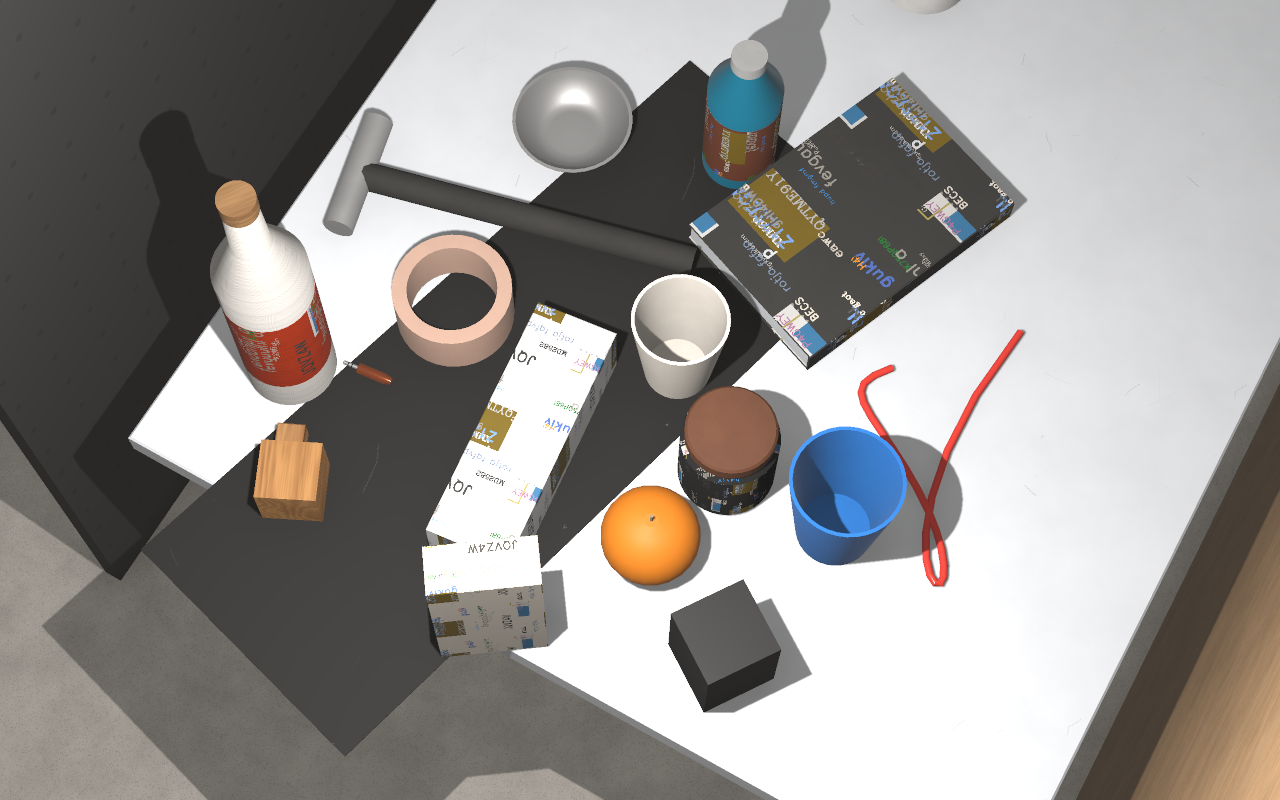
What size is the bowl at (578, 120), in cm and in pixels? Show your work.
True size ~ 10.5 cm
Edge pixels: (512, 120), (631, 120)
Size in the image = 631 - 512 = 119 px
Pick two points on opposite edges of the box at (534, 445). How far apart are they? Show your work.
True size ~ 8.1 cm
Edge pixels: (480, 419), (569, 462)
Size in the image = sqrt((569 - 480)**2 + (462 - 419)**2) = 99 px
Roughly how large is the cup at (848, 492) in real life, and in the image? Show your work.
True size ~ 10.5 cm
Edge pixels: (840, 427), (857, 557)
Size in the image = sqrt((857 - 840)**2 + (557 - 427)**2) = 131 px
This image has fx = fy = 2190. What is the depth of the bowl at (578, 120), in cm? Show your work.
Distance from the camera = focal length * true size / size in the image = 2190 * 10.5 / 119 = 193.2 cm
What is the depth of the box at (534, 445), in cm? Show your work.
Distance from the camera = focal length * true size / size in the image = 2190 * 8.1 / 99 = 179.2 cm
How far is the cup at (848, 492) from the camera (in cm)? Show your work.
Distance from the camera = focal length * true size / size in the image = 2190 * 10.5 / 131 = 175.5 cm
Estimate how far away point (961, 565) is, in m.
1.797
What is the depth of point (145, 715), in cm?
235.5
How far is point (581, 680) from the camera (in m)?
1.756
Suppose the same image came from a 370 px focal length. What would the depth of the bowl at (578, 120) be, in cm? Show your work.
Distance from the camera = focal length * true size / size in the image = 370 * 10.5 / 119 = 32.6 cm
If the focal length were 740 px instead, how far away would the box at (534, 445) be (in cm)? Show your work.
Distance from the camera = focal length * true size / size in the image = 740 * 8.1 / 99 = 60.5 cm
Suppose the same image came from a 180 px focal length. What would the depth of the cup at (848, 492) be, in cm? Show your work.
Distance from the camera = focal length * true size / size in the image = 180 * 10.5 / 131 = 14.4 cm
